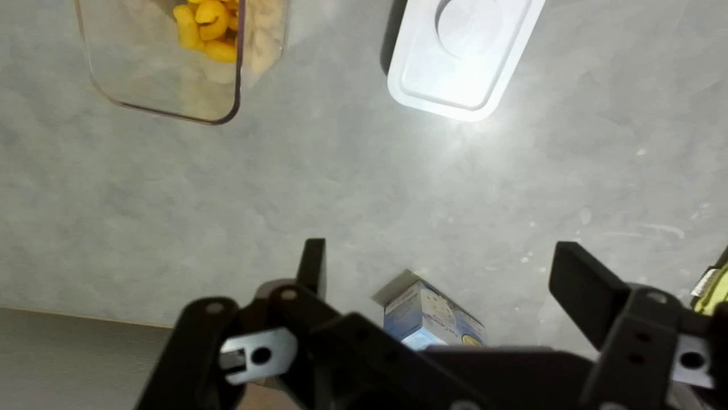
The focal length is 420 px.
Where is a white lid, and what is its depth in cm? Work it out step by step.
Pixel: (463, 37)
Endpoints: (399, 33), (516, 63)
Apparent size = sqrt((516 - 399)**2 + (63 - 33)**2) = 121 px
Physical size ~ 10.5 cm
Distance = focal length * physical size / apparent size = 420 * 10.5 / 121 = 36.4 cm
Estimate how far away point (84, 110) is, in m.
0.46
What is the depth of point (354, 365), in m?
0.08
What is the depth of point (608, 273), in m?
0.13
